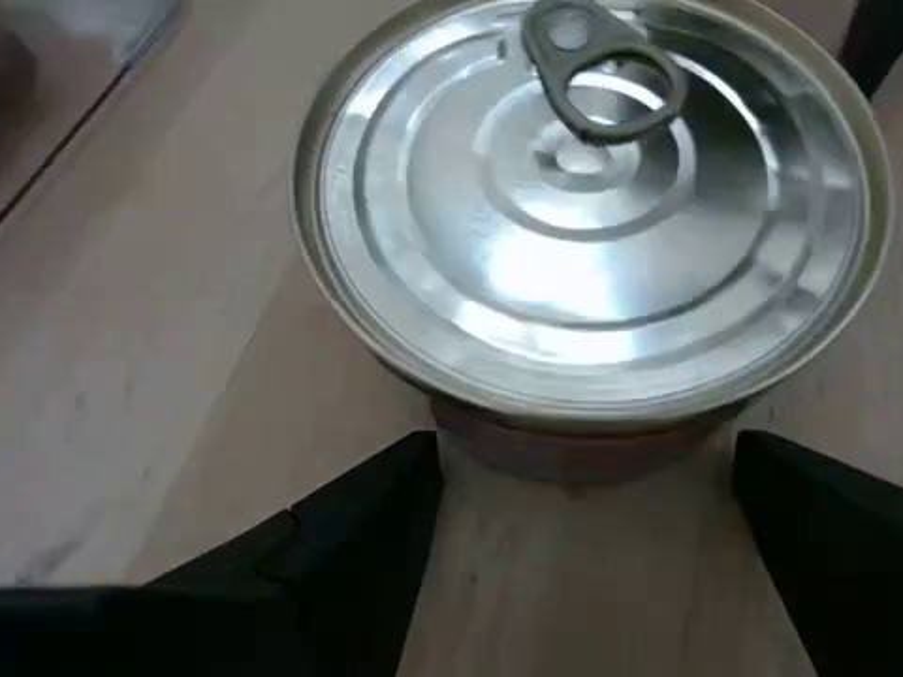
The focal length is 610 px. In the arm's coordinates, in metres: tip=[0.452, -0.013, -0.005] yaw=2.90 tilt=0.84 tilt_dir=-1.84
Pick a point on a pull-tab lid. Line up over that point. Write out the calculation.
Pull-tab lid: at (604, 281)
Where the gripper would land: (587, 451)
Gap right in the picture: about -0.002 m
Gap up in the picture: about 0.006 m
Picture right, in the arm's axes = (cos(yaw), sin(yaw)) = (cos(2.90), sin(2.90)) = (-0.971, 0.239)
Picture up, in the arm's axes = (-sin(yaw), cos(yaw)) = (-0.239, -0.971)
Move = gap right * picture right + gap up * picture up = -0.002 * (-0.971, 0.239) + 0.006 * (-0.239, -0.971) = (0.001, -0.006) m
Goal = tip + move = (0.452, -0.013) + (0.001, -0.006) = (0.453, -0.019) m
Distance to move = sqrt(0.001^2 + (-0.006)^2) = 0.006 m
Lined up before moving (within 0.02 m)? 0.006 < 0.02, so yes
